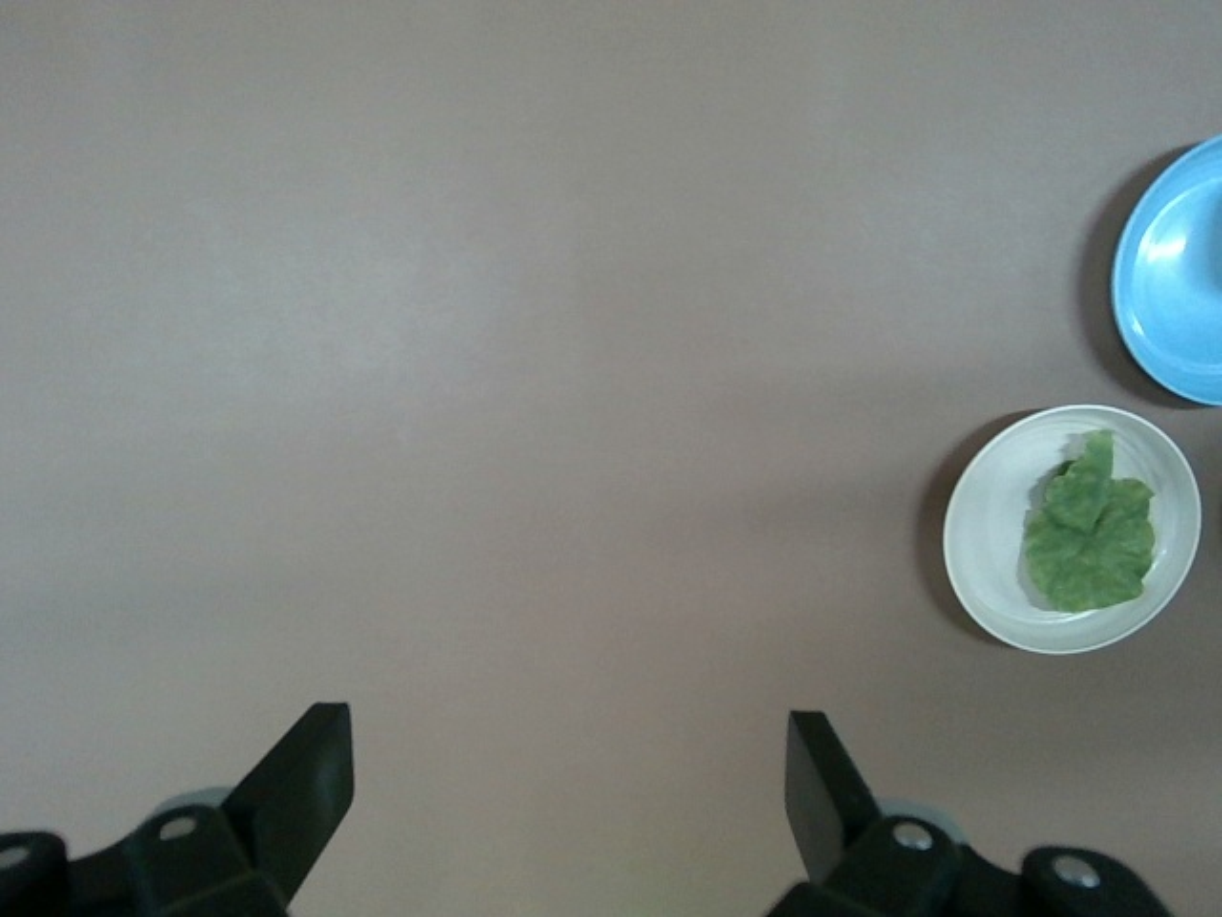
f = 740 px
### camera fixed. does the blue plate @ (1169, 253) move left or right to get centred horizontally?
Left

### In terms of width, is the green lettuce smaller than 14 cm?
Yes

### What 3D move in camera directions (left/right, up/down, forward/back) takes the green lettuce @ (1089, 543) to the position of the blue plate @ (1169, 253)? Round it.
4 cm to the right, then 22 cm up, then 3 cm back

